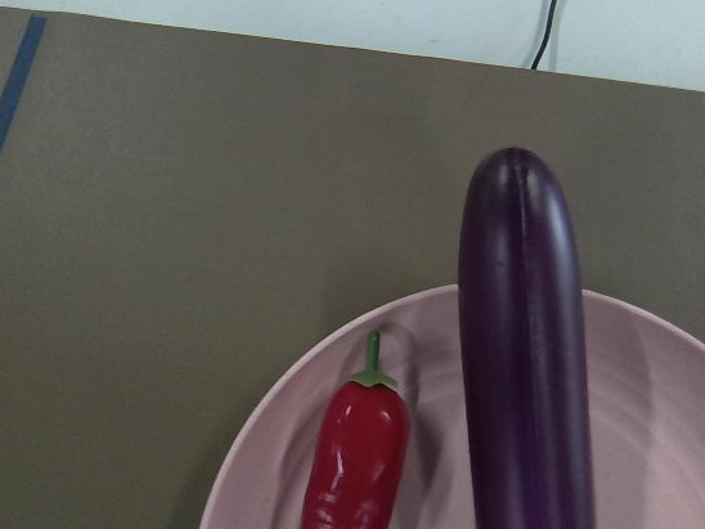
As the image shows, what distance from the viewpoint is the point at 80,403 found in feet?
0.86

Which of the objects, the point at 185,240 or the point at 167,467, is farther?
the point at 185,240

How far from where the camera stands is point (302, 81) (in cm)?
29.4

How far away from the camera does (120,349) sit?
0.880 ft

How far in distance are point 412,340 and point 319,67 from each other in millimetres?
144

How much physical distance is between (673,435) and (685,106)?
0.15 m

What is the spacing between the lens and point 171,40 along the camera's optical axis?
30.4 cm

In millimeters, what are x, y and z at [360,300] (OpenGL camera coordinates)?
(4, -16, -267)

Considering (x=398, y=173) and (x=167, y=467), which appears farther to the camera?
(x=398, y=173)

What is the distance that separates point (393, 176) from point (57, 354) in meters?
0.17

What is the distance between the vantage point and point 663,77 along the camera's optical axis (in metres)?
0.39

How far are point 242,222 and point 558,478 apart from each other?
6.70 inches

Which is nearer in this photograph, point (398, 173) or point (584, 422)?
point (584, 422)

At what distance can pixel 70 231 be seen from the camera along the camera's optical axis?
11.15 inches

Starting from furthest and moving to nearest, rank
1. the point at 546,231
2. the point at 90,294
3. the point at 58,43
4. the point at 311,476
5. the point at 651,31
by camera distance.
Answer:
the point at 651,31 > the point at 58,43 > the point at 90,294 > the point at 311,476 > the point at 546,231

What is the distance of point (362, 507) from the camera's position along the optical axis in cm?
21.9

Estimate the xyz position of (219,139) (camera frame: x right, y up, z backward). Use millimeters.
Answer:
(-65, 61, -289)

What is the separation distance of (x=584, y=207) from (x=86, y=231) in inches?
9.10

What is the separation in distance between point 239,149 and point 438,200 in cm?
9.8

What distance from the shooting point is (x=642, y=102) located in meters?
0.28

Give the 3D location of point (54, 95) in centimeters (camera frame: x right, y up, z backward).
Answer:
(-15.2, 8.6, -30.1)

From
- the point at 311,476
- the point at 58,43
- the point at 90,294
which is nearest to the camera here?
the point at 311,476

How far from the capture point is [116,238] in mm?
281
